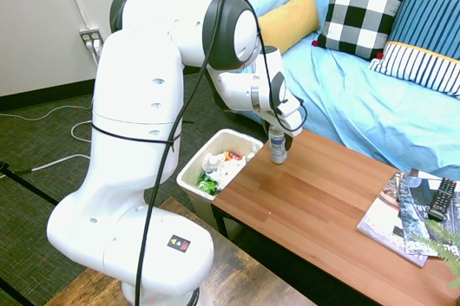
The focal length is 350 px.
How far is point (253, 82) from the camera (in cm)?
85.7
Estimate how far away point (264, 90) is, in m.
0.846
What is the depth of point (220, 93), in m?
0.846
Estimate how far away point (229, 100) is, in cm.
87.0
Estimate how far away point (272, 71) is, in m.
0.870
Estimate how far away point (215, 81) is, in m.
0.789
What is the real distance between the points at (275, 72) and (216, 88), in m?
0.158
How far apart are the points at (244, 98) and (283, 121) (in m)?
0.184
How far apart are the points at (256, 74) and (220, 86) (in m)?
0.107
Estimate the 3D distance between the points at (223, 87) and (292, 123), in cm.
24.5
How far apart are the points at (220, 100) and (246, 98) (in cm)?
6.9
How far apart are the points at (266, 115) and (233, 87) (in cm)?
22.9
